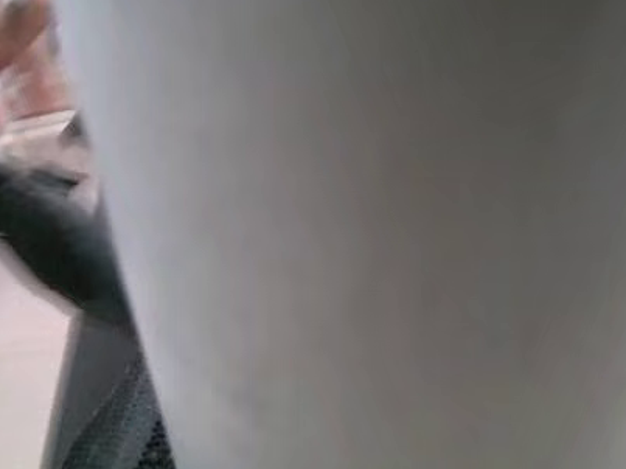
pixel column 272, row 323 / pixel column 558, row 132 distance (cm) ... 2.4
camera range to pixel column 264, row 86 (cm) ... 3.9
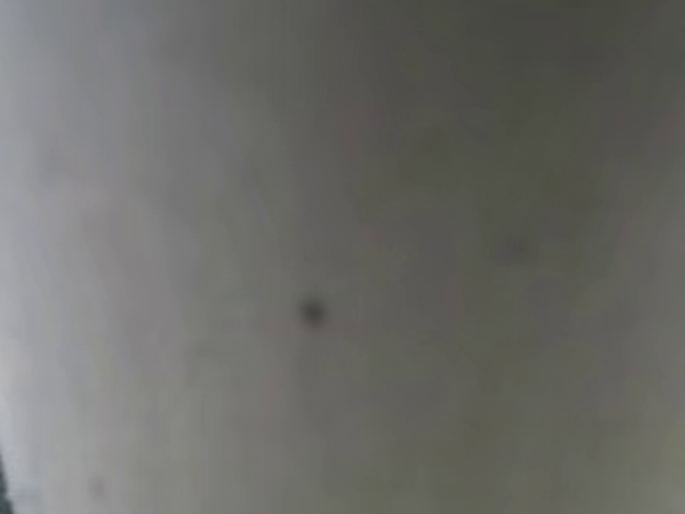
pixel column 251, row 392 / the leg near column 367, row 186 distance (cm) ... 1.4
camera range to the leg near column 367, row 186 (cm) ... 4.1
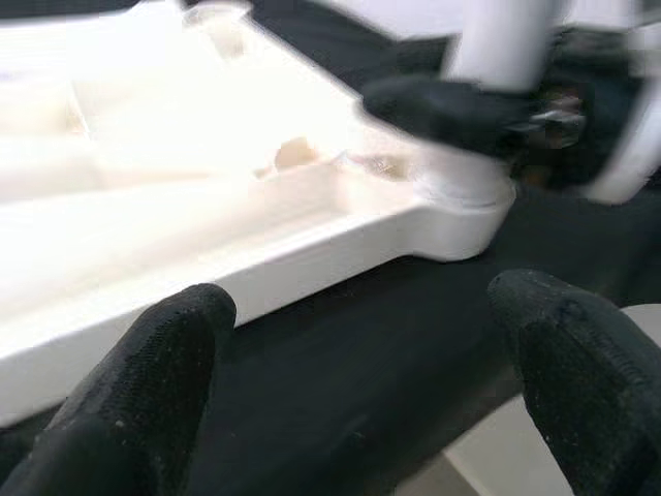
pixel column 342, row 321 / pixel column 537, row 419 distance (cm) ... 13.0
camera range to the round socket near column 454, row 202 (cm) ... 20.7
